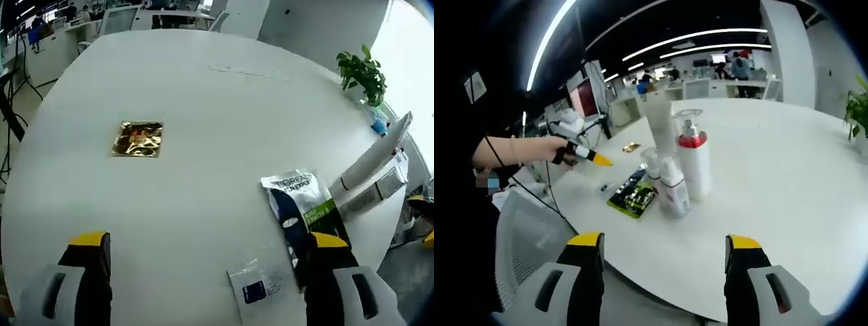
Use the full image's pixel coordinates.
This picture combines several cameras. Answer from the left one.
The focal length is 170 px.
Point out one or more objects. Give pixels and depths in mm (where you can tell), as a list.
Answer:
- white tube (370,157)
- silver packet (257,287): 132 mm
- gold packet (139,138): 205 mm
- sachet (303,213): 189 mm
- potted plant (362,69)

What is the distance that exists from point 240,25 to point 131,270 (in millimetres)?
3179

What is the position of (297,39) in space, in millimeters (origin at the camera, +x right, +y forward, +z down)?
(1467, 2114, -2163)

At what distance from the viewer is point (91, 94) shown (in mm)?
239

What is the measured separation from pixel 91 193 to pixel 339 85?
1261mm

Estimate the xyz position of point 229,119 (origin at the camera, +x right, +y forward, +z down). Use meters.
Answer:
(0.021, 0.268, -0.072)

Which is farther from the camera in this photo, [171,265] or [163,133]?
[163,133]

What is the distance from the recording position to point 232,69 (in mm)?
405

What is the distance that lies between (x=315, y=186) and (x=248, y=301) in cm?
18.3

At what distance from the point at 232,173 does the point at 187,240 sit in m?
0.10

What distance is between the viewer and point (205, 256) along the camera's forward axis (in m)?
0.14

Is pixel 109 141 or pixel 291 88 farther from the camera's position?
pixel 291 88

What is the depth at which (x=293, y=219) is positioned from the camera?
18.3 centimetres

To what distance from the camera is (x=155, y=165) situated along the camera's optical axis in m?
0.19

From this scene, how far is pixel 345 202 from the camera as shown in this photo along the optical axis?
0.670 feet

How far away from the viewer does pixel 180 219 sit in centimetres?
16.0

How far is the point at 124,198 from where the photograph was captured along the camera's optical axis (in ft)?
0.51

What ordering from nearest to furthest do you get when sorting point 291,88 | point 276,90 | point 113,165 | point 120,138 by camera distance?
point 113,165
point 120,138
point 276,90
point 291,88
